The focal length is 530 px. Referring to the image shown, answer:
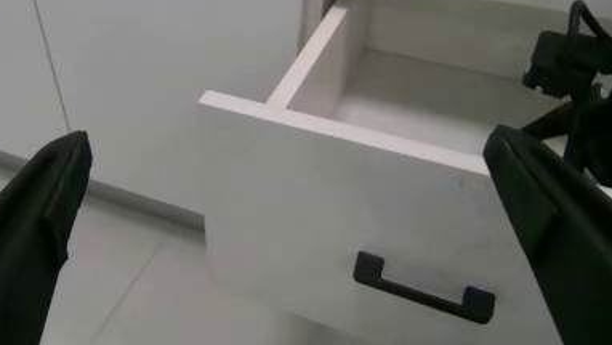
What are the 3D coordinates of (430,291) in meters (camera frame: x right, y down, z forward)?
(0.093, 0.091, 0.409)

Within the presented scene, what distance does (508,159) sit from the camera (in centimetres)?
12.7

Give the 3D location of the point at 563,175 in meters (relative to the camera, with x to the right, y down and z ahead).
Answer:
(0.052, 0.001, 0.113)

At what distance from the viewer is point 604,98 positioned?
38.9 cm

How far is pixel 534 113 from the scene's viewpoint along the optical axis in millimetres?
698

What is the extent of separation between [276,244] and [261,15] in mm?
301

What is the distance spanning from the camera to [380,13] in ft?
2.422

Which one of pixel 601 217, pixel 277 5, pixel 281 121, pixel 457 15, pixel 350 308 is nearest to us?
pixel 601 217

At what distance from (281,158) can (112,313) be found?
576 mm

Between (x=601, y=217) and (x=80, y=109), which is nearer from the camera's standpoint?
(x=601, y=217)

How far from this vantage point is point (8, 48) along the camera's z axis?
0.758 m

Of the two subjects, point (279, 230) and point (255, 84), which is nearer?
point (279, 230)

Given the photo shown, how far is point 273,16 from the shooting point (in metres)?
0.607

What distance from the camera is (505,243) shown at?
1.188ft

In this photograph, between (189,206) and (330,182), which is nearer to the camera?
(330,182)

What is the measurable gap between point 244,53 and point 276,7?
0.076 meters

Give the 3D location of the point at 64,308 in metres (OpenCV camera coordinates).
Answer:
(-0.390, 0.221, 0.811)

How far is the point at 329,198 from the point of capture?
38.4 cm

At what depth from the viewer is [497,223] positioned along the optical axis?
354mm

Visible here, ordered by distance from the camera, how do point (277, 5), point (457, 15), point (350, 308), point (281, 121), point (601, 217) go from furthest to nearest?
point (457, 15), point (277, 5), point (350, 308), point (281, 121), point (601, 217)

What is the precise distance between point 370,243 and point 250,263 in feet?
0.383

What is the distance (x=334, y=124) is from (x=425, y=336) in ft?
0.669

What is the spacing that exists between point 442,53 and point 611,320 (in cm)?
70.5
